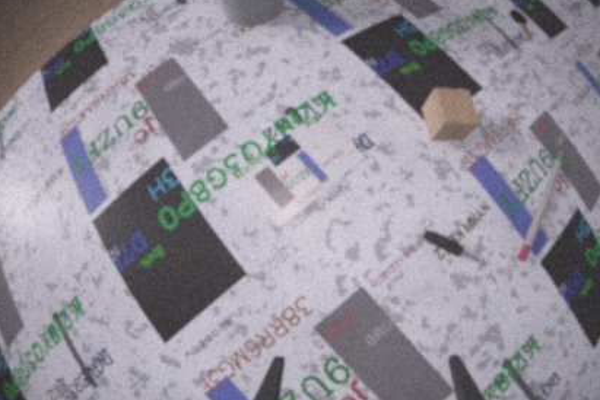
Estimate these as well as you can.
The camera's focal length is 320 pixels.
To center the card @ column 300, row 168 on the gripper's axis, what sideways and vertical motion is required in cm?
Left: 4.5 cm and up: 4.7 cm
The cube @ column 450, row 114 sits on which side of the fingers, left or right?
Right
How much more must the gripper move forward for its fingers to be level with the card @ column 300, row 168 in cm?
Approx. 13.6 cm
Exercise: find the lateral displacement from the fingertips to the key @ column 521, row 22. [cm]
Right: 21.4 cm
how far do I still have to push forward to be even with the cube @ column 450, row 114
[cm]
Approx. 14.7 cm
